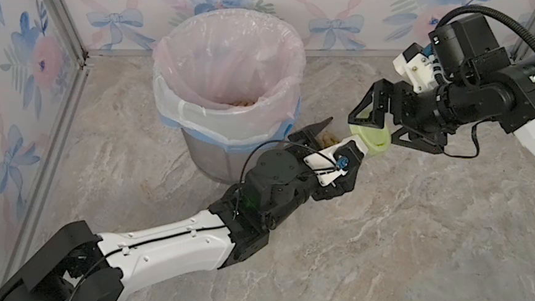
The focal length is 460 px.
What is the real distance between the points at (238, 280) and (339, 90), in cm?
52.5
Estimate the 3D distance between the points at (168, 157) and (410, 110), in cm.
60.1
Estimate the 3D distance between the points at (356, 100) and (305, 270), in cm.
44.4
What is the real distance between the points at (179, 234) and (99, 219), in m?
0.472
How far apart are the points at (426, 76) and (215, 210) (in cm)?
35.2
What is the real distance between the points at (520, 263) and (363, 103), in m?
0.516
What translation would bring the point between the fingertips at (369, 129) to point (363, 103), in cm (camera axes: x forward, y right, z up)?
-5.0, -2.0, 3.9
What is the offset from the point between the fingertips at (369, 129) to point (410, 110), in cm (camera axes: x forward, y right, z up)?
-9.2, 3.5, 3.1
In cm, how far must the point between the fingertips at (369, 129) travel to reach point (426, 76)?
11.8
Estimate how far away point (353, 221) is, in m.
0.939
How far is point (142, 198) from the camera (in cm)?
96.8
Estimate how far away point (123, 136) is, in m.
1.070
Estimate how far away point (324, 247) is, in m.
0.905
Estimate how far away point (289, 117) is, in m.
0.832
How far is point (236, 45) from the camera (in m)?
0.934
